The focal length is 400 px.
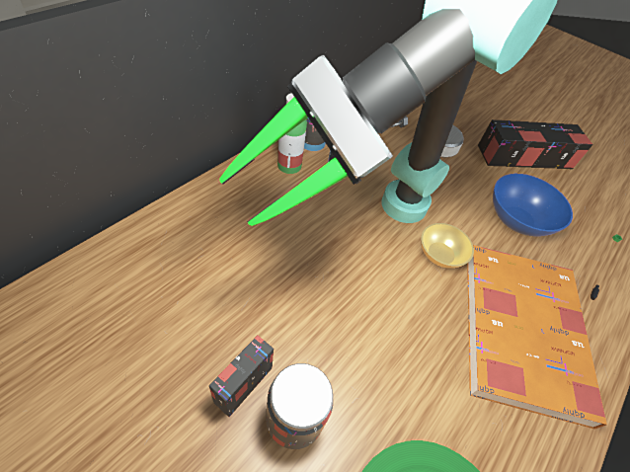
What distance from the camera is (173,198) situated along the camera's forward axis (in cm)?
69.3

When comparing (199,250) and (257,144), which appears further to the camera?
(199,250)

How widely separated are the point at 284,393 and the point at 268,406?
2.7 cm

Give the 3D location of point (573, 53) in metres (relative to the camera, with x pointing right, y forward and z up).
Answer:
(0.805, 1.240, 0.568)

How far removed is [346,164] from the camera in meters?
0.338

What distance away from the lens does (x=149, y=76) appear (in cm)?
56.8

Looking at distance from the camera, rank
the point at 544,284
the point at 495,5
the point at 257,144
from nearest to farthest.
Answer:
the point at 495,5, the point at 257,144, the point at 544,284

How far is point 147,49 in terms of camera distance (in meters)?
0.542

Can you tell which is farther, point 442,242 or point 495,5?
point 442,242

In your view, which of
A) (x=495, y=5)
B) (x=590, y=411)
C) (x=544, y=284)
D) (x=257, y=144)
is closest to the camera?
(x=495, y=5)

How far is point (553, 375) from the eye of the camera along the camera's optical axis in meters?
0.546

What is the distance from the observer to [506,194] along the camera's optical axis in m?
0.775

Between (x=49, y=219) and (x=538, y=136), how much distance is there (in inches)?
35.33

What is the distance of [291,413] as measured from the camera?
0.406 meters

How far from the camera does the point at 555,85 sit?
1102 millimetres

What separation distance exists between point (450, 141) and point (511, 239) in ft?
0.787

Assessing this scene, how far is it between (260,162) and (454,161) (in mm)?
411

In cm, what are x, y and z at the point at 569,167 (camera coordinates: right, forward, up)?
(55.7, 87.1, 15.0)

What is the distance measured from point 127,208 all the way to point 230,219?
0.180 metres

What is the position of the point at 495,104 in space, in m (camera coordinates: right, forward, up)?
(0.456, 1.006, 0.333)

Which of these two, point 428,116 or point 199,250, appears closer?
point 428,116

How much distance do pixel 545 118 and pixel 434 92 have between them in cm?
64.1

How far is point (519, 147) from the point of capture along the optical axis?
0.814m
